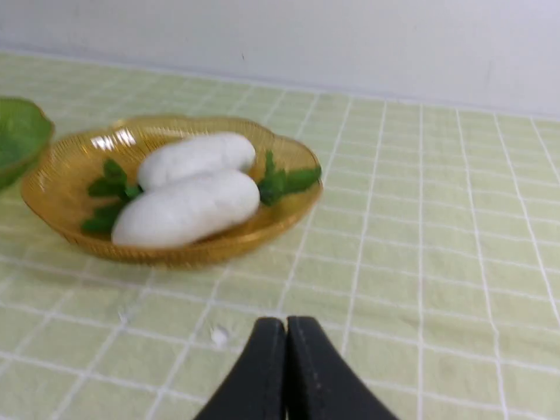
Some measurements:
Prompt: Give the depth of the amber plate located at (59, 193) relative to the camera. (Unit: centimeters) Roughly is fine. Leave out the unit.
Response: 46

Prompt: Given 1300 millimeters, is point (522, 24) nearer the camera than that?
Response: yes

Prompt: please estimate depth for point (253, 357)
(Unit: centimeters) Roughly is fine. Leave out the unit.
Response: 9

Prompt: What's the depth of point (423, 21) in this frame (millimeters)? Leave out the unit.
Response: 708

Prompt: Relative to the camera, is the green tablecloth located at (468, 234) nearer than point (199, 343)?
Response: no

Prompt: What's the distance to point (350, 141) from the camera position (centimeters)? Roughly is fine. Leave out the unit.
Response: 64

